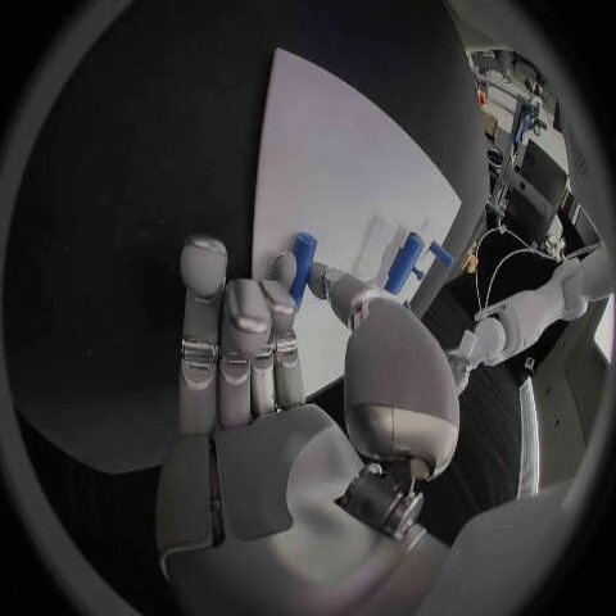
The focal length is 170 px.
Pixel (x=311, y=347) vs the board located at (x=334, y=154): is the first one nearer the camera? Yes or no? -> no
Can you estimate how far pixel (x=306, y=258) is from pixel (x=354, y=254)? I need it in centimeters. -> 7 centimeters
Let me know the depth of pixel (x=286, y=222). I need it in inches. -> 4 inches
